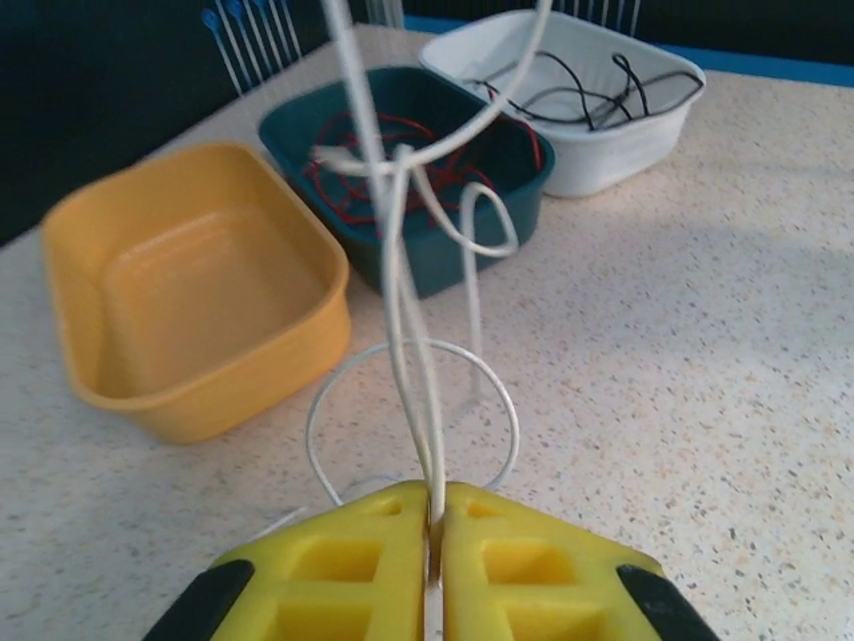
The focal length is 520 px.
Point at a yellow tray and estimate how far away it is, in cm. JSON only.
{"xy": [196, 277], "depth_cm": 40.8}
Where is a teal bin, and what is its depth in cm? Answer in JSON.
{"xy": [509, 154], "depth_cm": 39.8}
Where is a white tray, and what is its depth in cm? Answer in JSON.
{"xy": [594, 159], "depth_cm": 38.5}
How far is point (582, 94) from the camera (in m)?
0.50
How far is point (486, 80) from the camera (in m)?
0.54
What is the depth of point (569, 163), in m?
0.39
